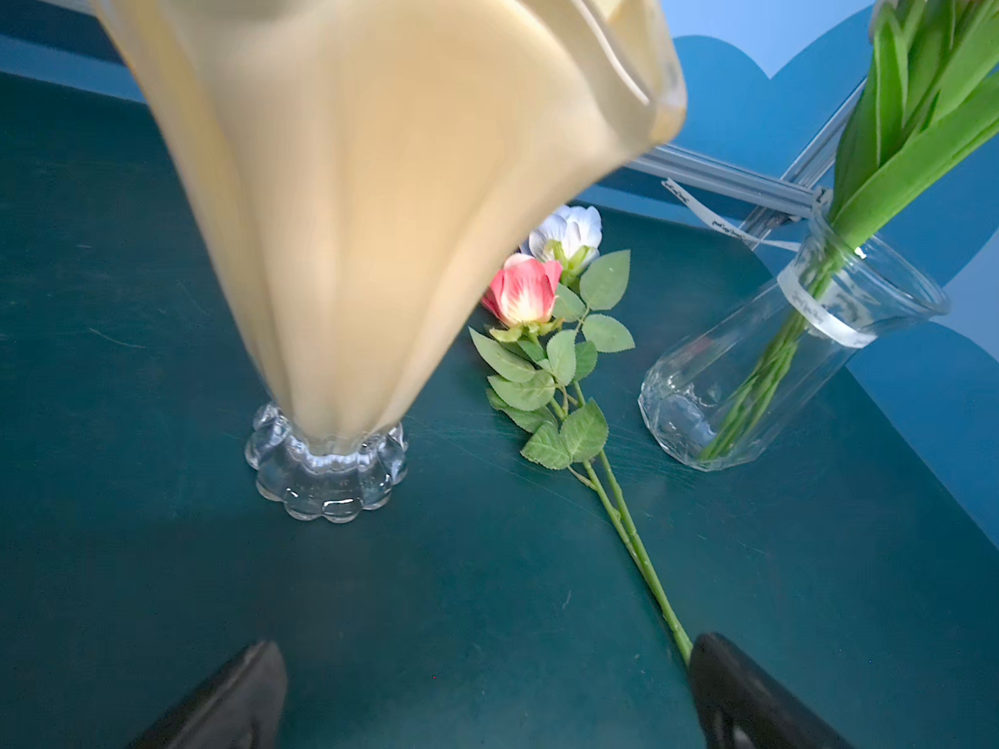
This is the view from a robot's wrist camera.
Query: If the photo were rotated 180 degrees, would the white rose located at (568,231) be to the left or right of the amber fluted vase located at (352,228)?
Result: left
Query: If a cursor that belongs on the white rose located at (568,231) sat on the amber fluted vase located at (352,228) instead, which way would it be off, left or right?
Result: left
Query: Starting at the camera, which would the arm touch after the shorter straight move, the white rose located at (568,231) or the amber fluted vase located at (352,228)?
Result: the amber fluted vase
